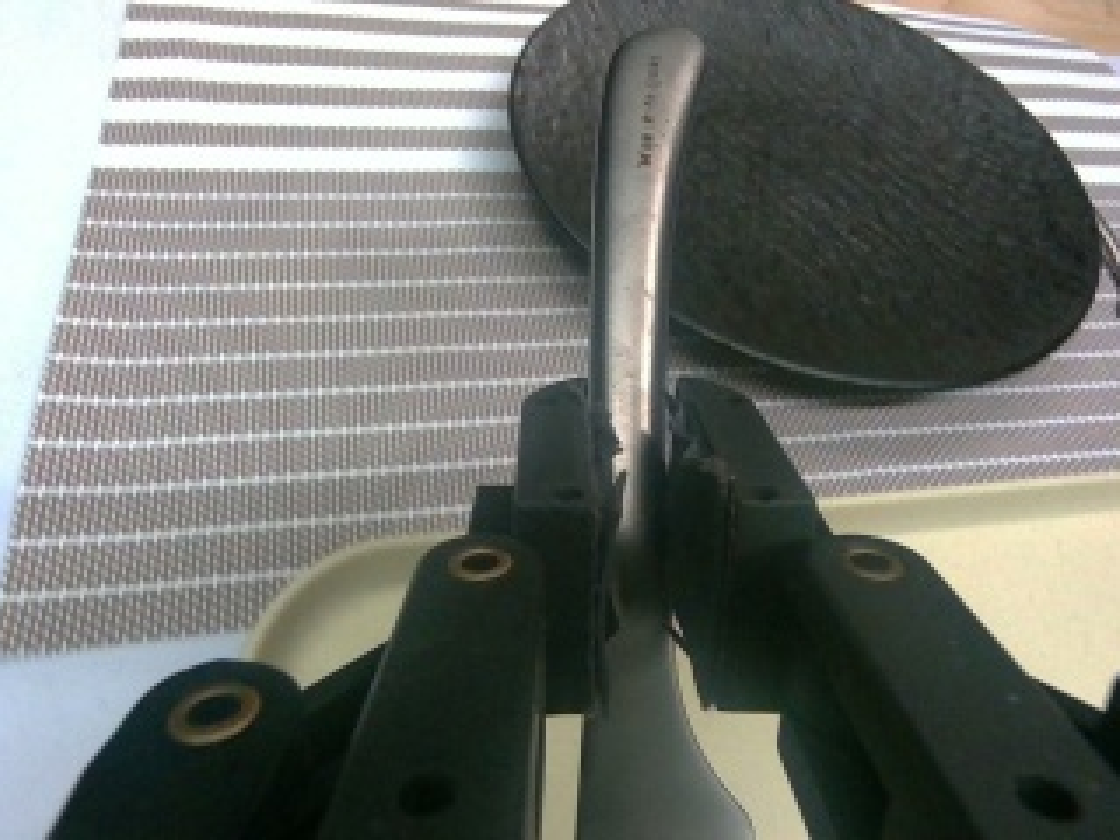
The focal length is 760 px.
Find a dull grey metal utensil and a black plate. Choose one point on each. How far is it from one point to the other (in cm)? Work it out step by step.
Dull grey metal utensil: at (656, 796), depth ≈ 8.1 cm
Black plate: at (887, 246), depth ≈ 25.9 cm
Offset across the image ≈ 14.3 cm
Depth offset = 25.9 − 8.1 = 17.8 cm
Straight-line distance = √(offset across the image² + depth offset²) = √(14.3² + 17.8²) = 22.8 cm
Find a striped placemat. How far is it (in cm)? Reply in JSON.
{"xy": [327, 299], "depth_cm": 22.0}
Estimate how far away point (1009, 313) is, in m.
0.24
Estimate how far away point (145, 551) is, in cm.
17.3
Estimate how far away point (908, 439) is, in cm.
22.7
